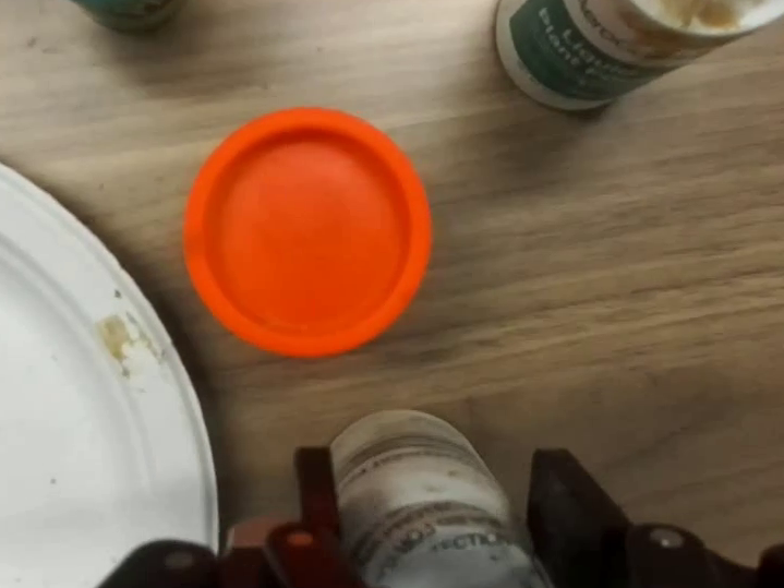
- How wide does the orange lid measure? A rough figure will do.
- 5 cm
- I'd like the distance from the camera to the orange lid. A rough figure will do.
- 17 cm
